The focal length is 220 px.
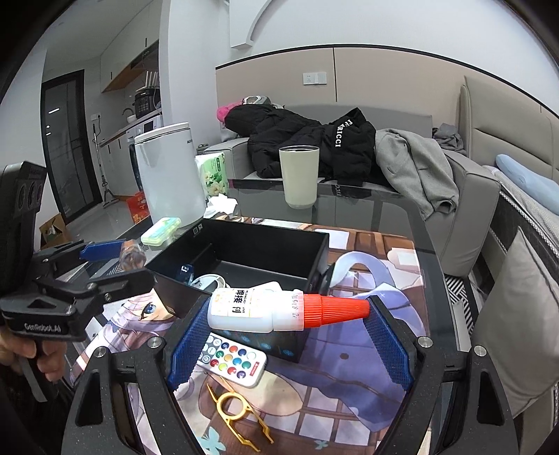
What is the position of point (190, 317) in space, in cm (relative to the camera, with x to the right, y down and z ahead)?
(-4.6, 3.5, 8.8)

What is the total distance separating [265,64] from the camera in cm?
122.8

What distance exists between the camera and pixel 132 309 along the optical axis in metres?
0.232

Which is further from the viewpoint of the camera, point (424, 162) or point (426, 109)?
point (426, 109)

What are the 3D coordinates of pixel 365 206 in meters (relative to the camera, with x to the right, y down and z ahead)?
(0.177, -0.085, 0.474)

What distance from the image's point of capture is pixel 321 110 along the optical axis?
1.238 m

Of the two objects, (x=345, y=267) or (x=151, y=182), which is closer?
(x=345, y=267)

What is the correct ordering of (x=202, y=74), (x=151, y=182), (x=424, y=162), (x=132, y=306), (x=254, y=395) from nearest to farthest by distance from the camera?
(x=254, y=395), (x=132, y=306), (x=151, y=182), (x=424, y=162), (x=202, y=74)

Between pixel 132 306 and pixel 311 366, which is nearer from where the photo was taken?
pixel 311 366

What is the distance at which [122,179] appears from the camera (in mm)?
1916

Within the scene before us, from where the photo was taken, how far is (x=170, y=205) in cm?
41.0

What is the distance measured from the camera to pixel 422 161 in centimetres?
70.8

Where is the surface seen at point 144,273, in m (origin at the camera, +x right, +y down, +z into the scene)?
(-0.101, 0.021, 0.124)

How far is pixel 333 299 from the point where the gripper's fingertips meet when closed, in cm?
3.2

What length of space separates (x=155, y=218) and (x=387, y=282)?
487 millimetres

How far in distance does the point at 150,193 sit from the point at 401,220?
0.549 metres

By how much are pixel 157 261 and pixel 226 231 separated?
101 mm

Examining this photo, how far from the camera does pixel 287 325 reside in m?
0.100

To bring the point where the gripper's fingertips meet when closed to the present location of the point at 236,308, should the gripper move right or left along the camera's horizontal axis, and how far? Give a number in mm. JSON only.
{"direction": "left", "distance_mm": 28}

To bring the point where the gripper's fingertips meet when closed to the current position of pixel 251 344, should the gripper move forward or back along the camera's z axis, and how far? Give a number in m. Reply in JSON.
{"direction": "forward", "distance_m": 0.059}

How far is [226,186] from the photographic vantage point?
1.852 feet

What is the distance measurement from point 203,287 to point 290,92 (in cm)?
156.9

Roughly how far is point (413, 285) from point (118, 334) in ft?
1.308

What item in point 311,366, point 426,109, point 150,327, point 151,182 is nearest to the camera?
point 311,366

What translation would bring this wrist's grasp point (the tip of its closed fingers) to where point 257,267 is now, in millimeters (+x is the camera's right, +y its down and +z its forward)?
(-45, -3, 166)

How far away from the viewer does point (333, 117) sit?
1229 mm

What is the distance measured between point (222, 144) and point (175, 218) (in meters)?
0.824
